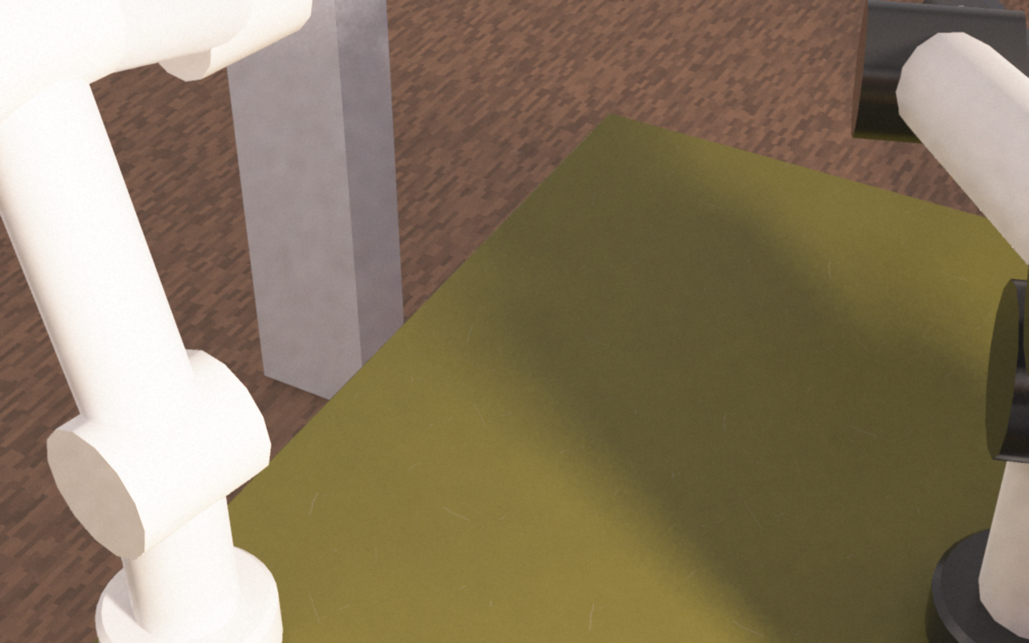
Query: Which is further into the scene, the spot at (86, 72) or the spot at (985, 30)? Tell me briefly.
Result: My answer is the spot at (985, 30).
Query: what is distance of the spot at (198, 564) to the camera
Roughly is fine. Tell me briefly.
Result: Approximately 0.86m.
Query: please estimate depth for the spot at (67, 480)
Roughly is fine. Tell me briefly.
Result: Maybe 0.84m.
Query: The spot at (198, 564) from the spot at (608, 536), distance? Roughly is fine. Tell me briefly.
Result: Best guess: 0.26m.
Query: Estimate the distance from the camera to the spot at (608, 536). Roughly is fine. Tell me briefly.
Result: I'd say 1.00m.
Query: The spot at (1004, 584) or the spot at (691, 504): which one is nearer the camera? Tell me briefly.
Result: The closer one is the spot at (1004, 584).
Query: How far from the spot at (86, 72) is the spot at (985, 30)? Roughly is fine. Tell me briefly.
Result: 0.56m
